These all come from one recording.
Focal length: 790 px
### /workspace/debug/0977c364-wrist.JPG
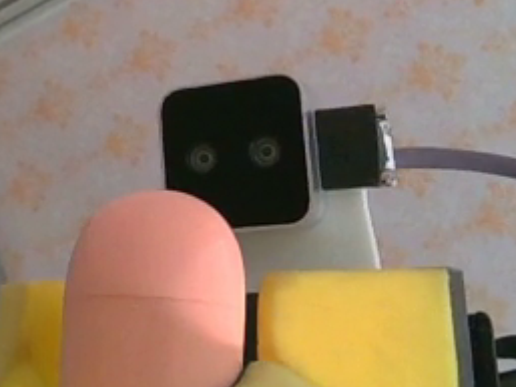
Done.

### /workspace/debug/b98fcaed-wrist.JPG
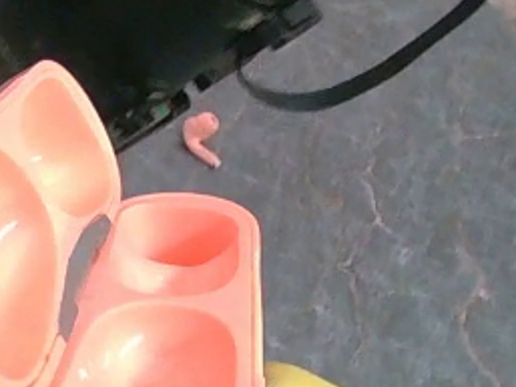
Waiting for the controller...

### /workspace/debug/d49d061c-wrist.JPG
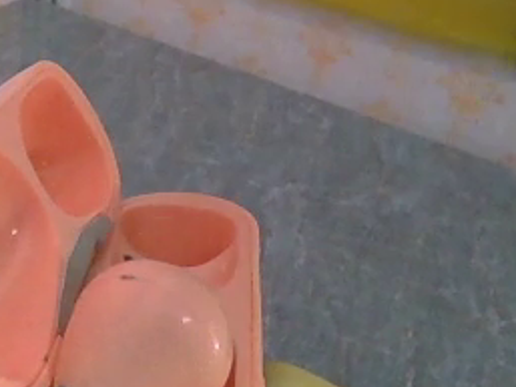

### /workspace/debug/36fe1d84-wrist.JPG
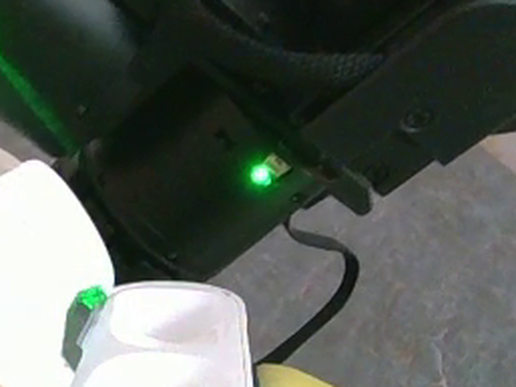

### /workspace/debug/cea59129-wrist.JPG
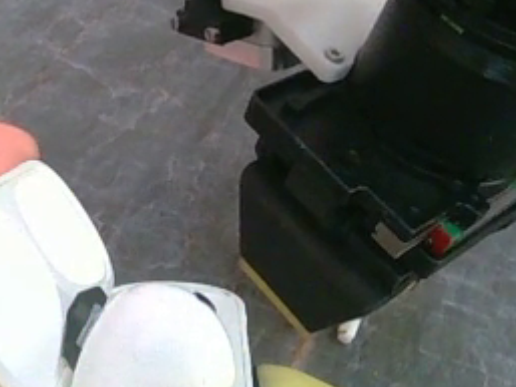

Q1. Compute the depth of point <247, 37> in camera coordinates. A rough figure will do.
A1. 0.27 m

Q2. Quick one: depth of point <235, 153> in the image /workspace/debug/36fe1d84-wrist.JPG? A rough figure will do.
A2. 0.20 m

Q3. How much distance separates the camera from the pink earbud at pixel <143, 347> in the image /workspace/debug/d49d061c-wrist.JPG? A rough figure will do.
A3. 0.06 m

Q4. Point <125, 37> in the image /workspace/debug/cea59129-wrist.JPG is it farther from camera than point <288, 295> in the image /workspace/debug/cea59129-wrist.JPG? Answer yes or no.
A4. Yes

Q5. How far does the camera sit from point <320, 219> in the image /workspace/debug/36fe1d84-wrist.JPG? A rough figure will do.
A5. 0.59 m

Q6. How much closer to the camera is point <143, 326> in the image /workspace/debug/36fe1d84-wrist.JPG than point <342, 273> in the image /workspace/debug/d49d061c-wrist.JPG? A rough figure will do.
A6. 0.46 m

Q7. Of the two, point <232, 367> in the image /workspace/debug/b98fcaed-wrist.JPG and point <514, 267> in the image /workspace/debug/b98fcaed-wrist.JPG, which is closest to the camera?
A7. Point <232, 367> in the image /workspace/debug/b98fcaed-wrist.JPG

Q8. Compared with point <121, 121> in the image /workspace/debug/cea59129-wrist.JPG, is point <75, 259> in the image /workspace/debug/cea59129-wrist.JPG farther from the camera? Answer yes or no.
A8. No

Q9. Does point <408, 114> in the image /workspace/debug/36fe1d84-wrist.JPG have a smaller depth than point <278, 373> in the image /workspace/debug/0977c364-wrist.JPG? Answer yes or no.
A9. No

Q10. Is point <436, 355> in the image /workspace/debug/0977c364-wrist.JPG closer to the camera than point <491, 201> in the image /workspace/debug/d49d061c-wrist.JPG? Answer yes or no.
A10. Yes

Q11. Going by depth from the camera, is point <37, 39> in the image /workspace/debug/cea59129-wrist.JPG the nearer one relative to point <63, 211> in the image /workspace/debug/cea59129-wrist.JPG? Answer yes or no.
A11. No

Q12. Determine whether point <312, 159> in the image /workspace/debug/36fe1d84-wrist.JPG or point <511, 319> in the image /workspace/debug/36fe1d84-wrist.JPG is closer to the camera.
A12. Point <312, 159> in the image /workspace/debug/36fe1d84-wrist.JPG

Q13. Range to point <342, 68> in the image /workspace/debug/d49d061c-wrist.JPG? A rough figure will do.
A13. 0.80 m

